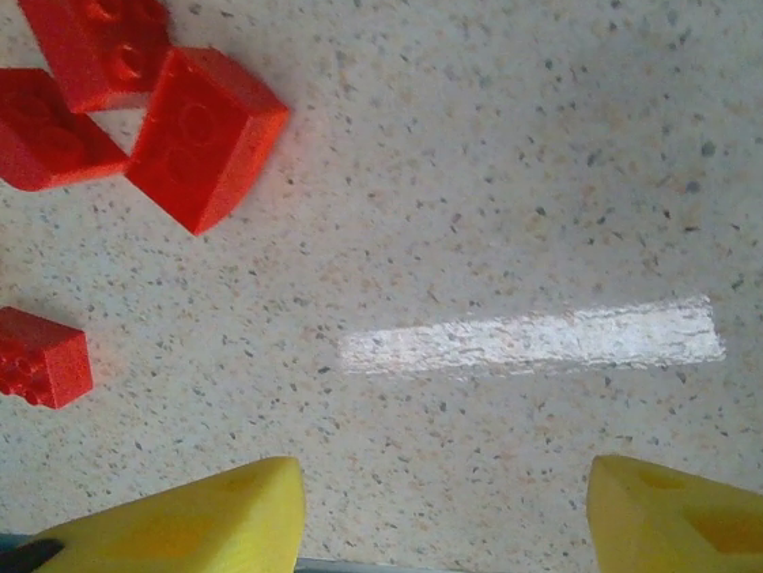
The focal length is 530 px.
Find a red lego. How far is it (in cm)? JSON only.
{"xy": [212, 123], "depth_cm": 15.5}
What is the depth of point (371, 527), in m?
0.23
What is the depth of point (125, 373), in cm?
24.2
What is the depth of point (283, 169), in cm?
17.9
